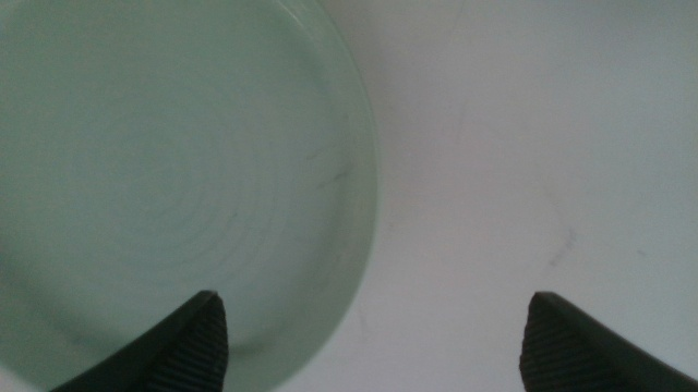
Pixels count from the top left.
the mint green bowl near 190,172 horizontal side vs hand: left
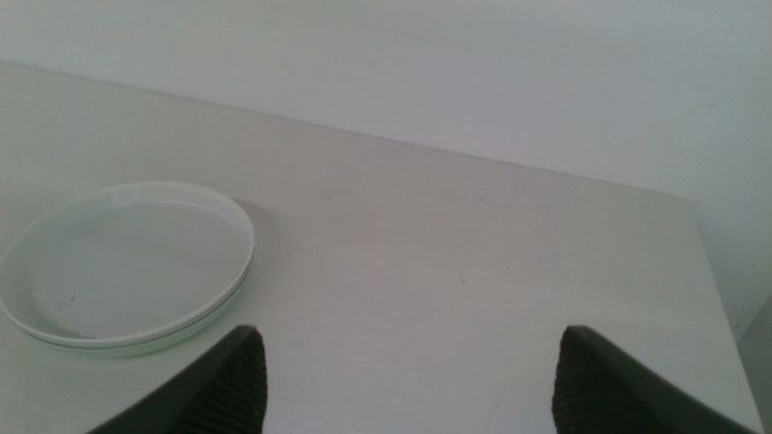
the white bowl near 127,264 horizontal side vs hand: left
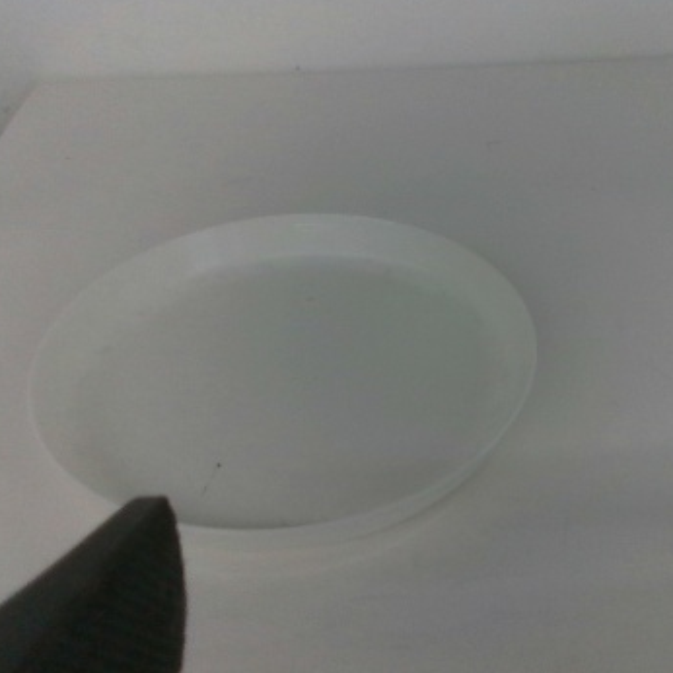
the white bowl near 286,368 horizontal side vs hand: left
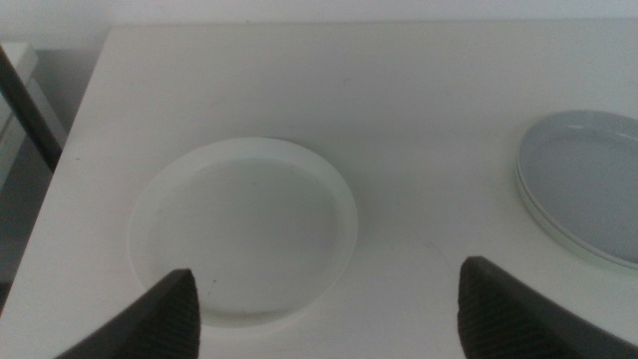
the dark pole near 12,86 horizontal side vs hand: left
